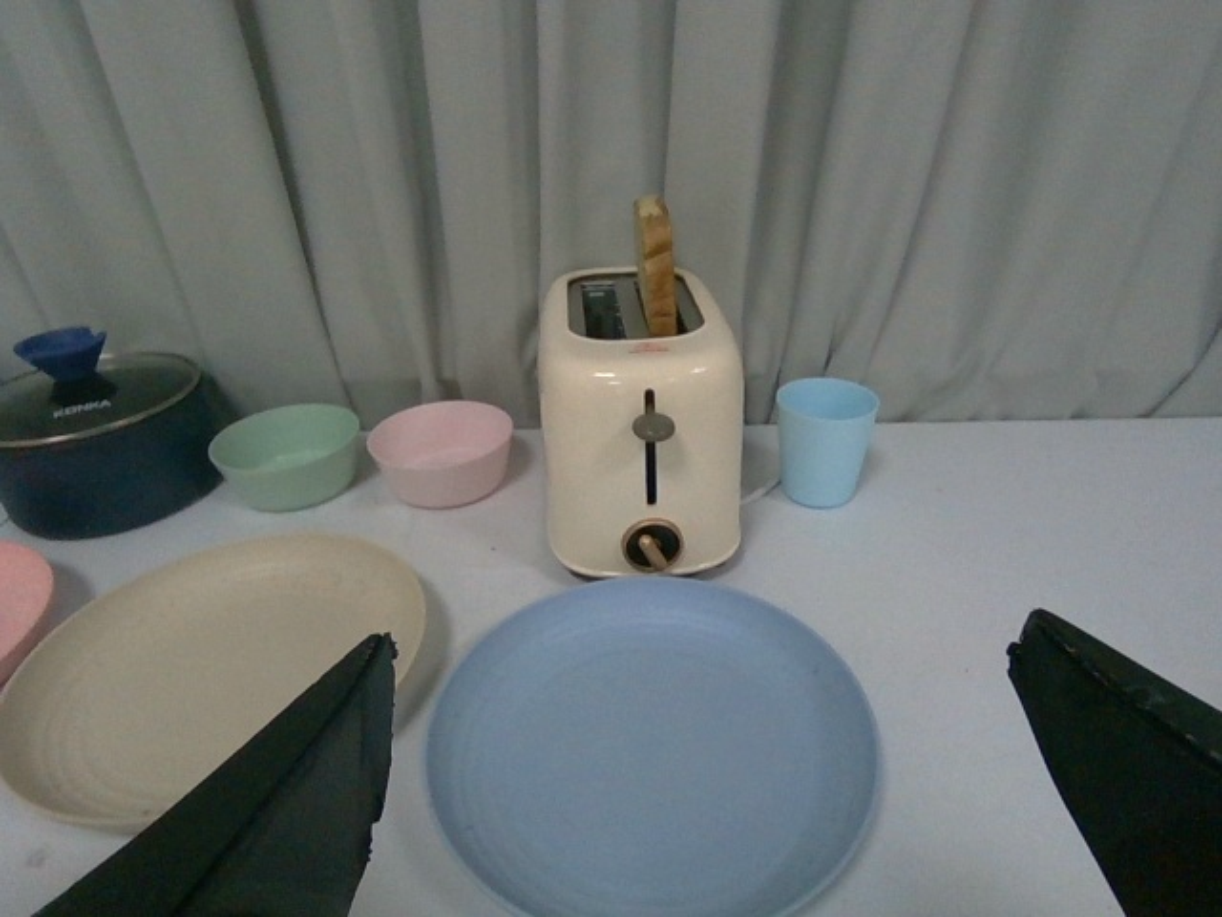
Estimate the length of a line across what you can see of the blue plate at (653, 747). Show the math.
True size ≈ 22.3 cm
Edges: (426, 747), (877, 747)
Size in pixels = 877 - 426 = 451 px
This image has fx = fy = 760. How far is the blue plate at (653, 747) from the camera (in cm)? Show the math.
Distance = focal length * true size / size in pixels = 760 * 22.3 / 451 = 37.6 cm
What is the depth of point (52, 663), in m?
0.438
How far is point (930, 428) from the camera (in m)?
0.702
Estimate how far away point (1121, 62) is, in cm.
53.3
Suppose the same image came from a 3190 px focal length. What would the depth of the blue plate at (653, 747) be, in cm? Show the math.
Distance = focal length * true size / size in pixels = 3190 * 22.3 / 451 = 157.7 cm
